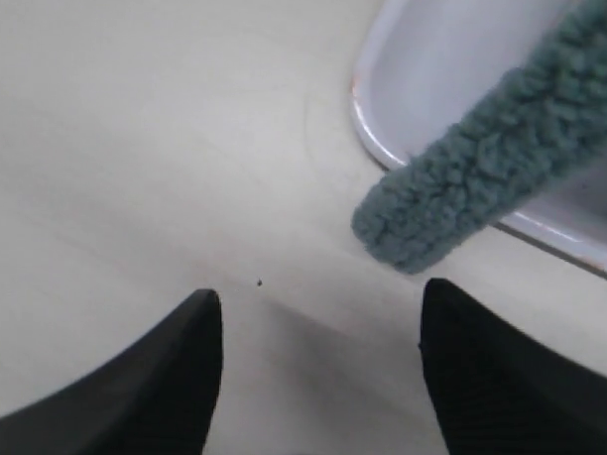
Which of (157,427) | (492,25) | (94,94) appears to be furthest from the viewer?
(94,94)

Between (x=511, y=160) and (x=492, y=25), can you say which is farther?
(x=492, y=25)

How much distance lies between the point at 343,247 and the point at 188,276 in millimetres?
59

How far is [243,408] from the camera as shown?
0.587ft

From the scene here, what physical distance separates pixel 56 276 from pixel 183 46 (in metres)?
0.102

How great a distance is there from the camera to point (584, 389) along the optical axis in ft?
0.227

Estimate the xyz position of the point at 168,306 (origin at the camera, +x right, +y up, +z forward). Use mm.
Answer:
(-50, -29, 184)

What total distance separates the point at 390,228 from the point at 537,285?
66 millimetres

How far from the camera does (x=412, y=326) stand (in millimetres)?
169

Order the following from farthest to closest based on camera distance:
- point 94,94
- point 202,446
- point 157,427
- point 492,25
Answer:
point 94,94 → point 492,25 → point 202,446 → point 157,427

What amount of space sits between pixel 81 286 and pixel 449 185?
5.79 inches

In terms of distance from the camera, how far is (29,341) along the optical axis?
7.61 inches

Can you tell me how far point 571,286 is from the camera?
6.38 inches

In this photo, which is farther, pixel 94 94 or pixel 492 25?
pixel 94 94

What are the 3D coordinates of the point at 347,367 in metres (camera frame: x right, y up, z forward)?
(0.015, -0.048, 0.173)

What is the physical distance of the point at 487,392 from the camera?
0.270 ft

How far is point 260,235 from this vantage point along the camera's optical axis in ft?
0.587

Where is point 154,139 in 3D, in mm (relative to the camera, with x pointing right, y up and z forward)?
(-57, 34, 187)

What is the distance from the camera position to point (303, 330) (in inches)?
6.92

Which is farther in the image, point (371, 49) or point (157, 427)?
point (371, 49)

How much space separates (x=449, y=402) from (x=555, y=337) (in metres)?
0.079

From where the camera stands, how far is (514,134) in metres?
0.091
